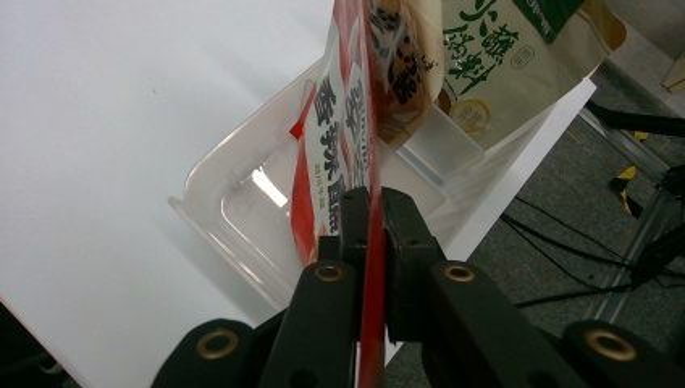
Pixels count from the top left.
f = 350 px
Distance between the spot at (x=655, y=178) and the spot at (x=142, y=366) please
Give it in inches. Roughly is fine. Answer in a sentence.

I'd say 56 inches.

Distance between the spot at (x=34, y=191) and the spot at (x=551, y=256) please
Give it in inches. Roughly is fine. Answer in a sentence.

I'd say 44 inches.

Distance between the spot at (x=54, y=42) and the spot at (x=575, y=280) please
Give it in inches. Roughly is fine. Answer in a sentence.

I'd say 47 inches.

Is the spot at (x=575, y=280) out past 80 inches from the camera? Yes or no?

No

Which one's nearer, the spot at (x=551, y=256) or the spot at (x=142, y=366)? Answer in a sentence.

The spot at (x=142, y=366) is closer to the camera.

